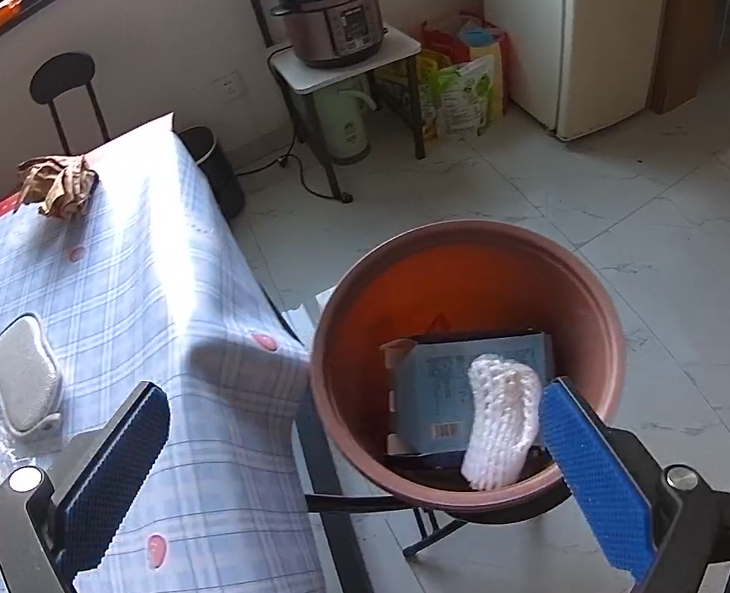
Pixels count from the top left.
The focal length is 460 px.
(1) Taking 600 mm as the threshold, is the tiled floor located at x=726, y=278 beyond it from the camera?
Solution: Yes.
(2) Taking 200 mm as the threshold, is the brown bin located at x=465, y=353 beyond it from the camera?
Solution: Yes.
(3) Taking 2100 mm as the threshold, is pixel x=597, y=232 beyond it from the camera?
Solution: No.
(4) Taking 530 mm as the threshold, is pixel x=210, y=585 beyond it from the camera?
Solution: No.
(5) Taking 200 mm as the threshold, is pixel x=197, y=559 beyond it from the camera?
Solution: Yes.
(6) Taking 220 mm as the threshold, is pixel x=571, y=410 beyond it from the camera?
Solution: No.
